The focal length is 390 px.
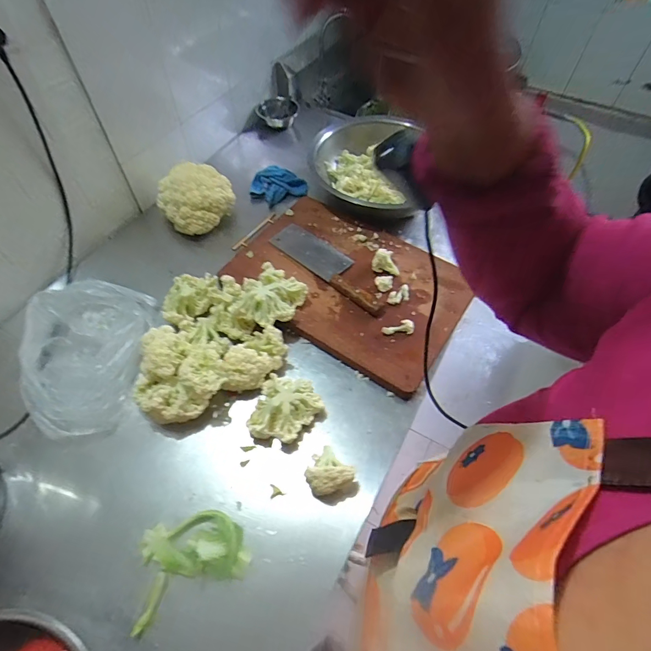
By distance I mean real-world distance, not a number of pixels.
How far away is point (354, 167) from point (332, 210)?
0.171 m

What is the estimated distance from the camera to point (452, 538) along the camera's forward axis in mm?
272

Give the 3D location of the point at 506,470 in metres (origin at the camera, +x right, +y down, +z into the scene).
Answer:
(0.128, 0.103, 0.279)

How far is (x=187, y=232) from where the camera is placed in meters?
0.899

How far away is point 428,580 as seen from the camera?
0.261 meters

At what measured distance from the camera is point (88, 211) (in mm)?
849

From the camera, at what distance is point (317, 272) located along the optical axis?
0.844 meters

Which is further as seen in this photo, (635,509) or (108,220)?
(108,220)

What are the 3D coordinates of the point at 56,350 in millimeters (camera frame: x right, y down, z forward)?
(-486, 45, 711)

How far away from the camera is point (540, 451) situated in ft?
0.879

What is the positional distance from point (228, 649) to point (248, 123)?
1.199m

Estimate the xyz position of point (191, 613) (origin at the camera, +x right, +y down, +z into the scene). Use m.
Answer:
(-0.183, 0.393, 0.536)

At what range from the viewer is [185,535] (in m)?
0.582

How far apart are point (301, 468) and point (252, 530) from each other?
117 millimetres

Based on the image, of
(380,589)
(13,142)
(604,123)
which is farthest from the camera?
(604,123)

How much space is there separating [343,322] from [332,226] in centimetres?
26.6

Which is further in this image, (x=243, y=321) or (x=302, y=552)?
(x=243, y=321)

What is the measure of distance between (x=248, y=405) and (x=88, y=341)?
0.329m

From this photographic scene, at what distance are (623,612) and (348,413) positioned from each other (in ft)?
1.766

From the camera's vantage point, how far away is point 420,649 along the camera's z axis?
238 mm

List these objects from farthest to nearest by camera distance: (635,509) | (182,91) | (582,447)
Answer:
(182,91)
(582,447)
(635,509)

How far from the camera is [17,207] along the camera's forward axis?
0.719m

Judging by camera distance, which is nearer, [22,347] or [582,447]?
[582,447]
